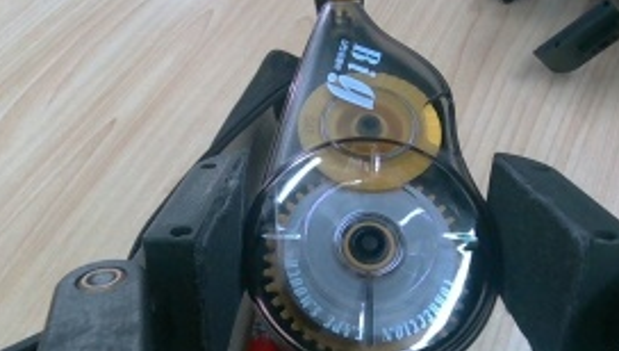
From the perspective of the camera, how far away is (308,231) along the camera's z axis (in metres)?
0.089

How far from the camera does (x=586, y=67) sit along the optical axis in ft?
0.855

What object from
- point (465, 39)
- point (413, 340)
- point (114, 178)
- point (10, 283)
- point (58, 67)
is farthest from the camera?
point (58, 67)

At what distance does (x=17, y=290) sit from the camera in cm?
23.3

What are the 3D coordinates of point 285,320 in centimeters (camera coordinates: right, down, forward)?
(-0.4, 2.5, 8.6)

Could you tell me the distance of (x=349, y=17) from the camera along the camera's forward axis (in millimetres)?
104

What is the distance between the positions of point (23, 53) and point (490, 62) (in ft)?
0.957

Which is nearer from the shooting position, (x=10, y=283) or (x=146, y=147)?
(x=10, y=283)

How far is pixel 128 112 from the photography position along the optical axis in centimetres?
28.4

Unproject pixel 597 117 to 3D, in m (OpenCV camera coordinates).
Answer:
(0.145, -0.029, 0.243)

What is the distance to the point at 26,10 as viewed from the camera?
0.350m

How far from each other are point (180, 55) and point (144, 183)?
9.1cm

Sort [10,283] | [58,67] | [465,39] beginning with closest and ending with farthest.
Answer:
[10,283], [465,39], [58,67]

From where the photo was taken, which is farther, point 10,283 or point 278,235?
point 10,283

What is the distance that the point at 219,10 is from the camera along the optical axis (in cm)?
32.3

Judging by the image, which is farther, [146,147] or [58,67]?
[58,67]

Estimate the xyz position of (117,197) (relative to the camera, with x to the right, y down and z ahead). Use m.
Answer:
(-0.098, 0.011, 0.254)

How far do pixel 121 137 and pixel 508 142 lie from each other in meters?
0.205

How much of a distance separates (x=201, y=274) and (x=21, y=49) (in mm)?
323

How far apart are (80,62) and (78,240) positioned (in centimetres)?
12.7

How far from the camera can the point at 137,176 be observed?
0.850ft

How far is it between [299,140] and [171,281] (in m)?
0.037

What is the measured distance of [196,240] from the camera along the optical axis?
0.070 metres
